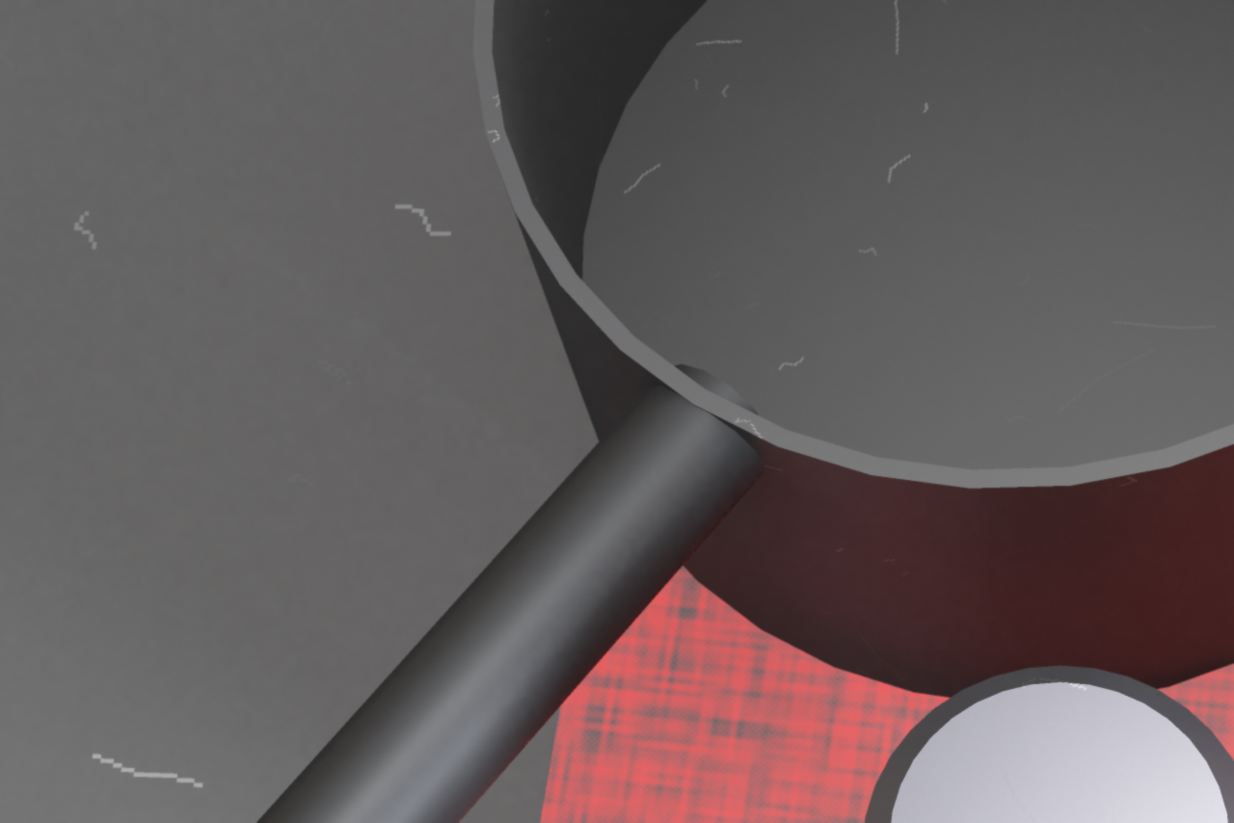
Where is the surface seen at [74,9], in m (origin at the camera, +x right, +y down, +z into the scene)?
(-0.101, -0.075, 0.811)

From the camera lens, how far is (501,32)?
69.5 centimetres

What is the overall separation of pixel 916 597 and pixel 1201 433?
0.256ft

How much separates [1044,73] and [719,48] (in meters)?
0.06

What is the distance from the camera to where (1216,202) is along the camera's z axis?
0.76 metres

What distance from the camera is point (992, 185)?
76.7 cm

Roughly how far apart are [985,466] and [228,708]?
0.14 meters

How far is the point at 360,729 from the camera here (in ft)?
2.06

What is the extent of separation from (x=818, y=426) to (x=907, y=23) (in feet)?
0.27

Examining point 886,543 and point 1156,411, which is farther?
point 1156,411

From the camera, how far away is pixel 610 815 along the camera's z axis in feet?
2.40

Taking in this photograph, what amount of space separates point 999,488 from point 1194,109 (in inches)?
5.83

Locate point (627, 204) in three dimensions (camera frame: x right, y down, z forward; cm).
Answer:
(0.2, -3.7, 77.4)

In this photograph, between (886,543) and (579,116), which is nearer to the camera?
(886,543)

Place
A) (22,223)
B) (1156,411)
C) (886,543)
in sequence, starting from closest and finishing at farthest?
(886,543)
(1156,411)
(22,223)

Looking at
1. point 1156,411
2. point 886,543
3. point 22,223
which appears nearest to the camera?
point 886,543

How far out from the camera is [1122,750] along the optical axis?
582mm

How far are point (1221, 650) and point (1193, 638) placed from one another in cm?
1.2

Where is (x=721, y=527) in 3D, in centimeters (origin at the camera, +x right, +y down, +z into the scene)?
(1.7, 1.9, 70.3)

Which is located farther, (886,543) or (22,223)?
(22,223)

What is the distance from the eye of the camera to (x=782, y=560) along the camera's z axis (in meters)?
0.70

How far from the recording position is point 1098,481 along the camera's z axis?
0.64 meters

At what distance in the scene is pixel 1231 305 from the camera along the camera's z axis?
751mm
